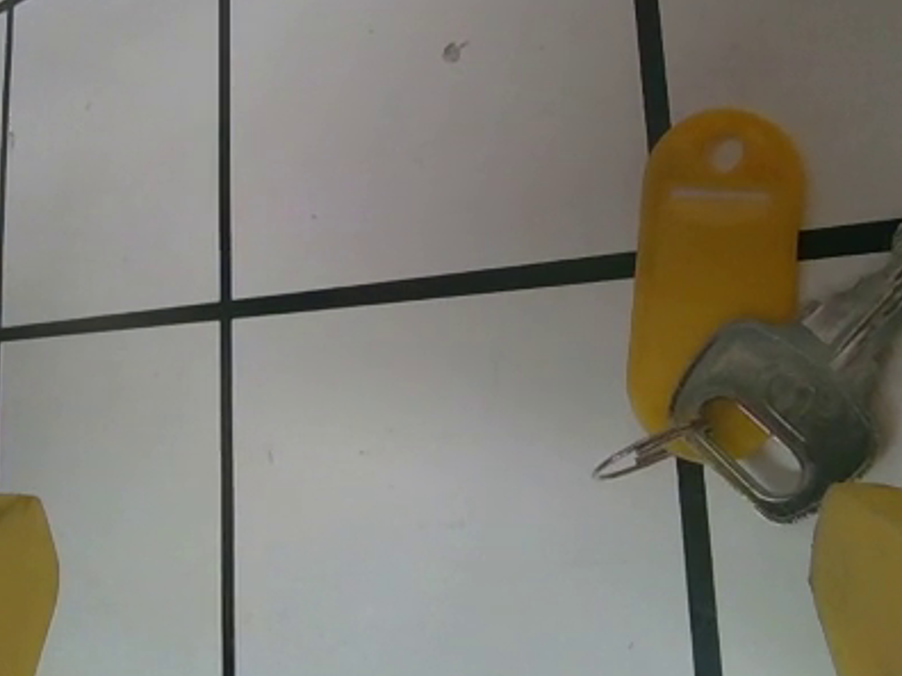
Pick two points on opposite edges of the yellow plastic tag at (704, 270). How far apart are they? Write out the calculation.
Actual size ~ 2.2 cm
Endpoints: (636, 264), (795, 280)
Size in pixels = sqrt((795 - 636)**2 + (280 - 264)**2) = 160 px
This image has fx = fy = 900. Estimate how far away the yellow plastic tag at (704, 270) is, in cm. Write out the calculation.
Distance = focal length * actual size / size in pixels = 900 * 2.2 / 160 = 12.4 cm
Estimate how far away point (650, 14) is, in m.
0.138
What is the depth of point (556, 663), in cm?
13.5
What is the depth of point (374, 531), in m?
0.160
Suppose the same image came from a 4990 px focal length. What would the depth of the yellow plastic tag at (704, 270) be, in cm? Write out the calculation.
Distance = focal length * actual size / size in pixels = 4990 * 2.2 / 160 = 68.6 cm
